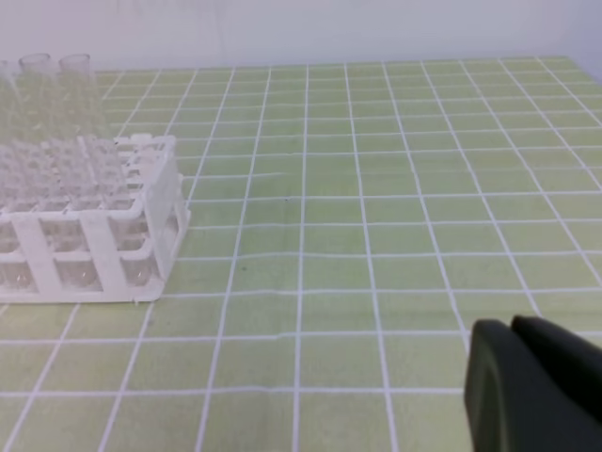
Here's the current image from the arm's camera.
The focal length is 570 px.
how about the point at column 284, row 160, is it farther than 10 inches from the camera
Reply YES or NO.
YES
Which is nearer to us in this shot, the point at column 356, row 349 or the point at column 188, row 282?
the point at column 356, row 349
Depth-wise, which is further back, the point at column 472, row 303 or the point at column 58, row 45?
the point at column 58, row 45
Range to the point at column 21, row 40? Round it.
30 inches
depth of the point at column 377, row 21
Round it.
28 inches
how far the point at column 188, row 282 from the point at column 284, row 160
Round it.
7 inches
